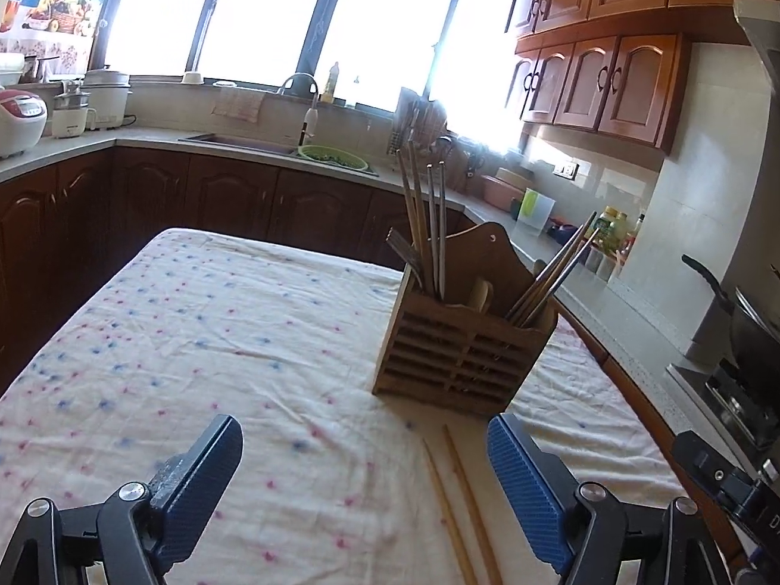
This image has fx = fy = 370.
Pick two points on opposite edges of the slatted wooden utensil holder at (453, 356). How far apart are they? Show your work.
Real span: about 18.8 cm
Edge pixels: (447, 408), (501, 227)
Span in pixels = sqrt((501 - 447)^2 + (408 - 227)^2) = 189 px
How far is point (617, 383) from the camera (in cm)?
53.3
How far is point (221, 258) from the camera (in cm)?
52.5
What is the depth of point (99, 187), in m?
1.080
